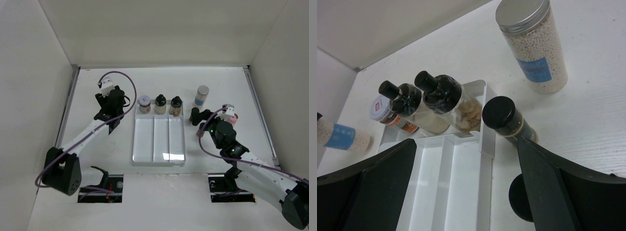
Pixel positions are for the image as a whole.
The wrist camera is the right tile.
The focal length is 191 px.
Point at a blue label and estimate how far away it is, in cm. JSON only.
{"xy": [339, 135], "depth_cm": 45.3}
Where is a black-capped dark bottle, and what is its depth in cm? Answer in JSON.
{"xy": [503, 115], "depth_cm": 21.0}
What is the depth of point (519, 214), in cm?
16.1
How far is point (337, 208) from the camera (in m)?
0.064
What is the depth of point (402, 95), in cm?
31.3
